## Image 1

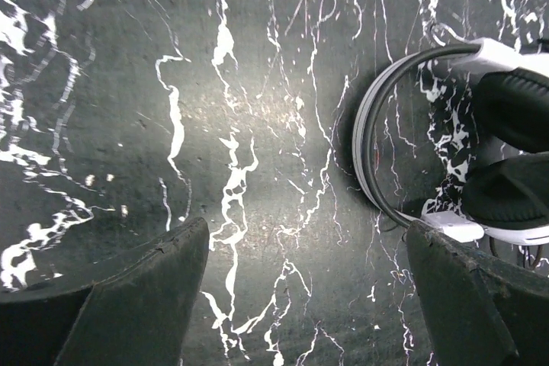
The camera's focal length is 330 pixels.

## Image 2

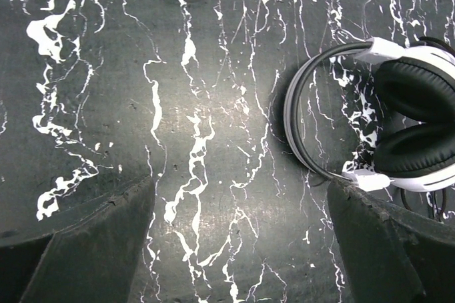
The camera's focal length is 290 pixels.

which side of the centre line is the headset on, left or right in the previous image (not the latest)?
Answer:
right
